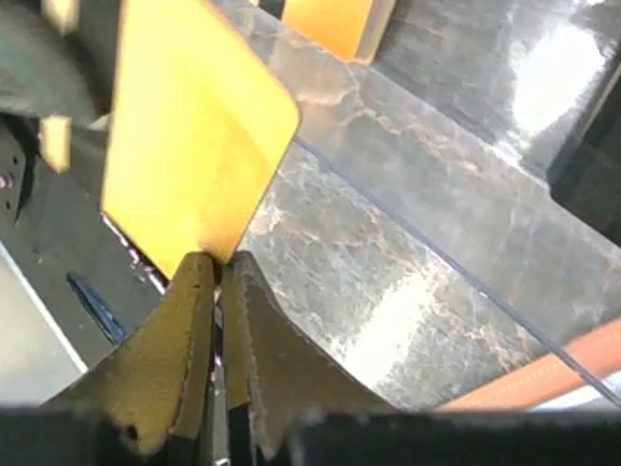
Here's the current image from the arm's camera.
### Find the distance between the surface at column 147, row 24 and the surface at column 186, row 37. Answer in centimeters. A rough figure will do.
~1cm

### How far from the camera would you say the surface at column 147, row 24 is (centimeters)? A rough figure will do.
~13cm

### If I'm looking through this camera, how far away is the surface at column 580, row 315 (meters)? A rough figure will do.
~0.25m

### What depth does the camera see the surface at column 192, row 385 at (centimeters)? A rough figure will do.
~8cm

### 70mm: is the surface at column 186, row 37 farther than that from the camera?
Yes

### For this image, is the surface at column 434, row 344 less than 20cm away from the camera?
No

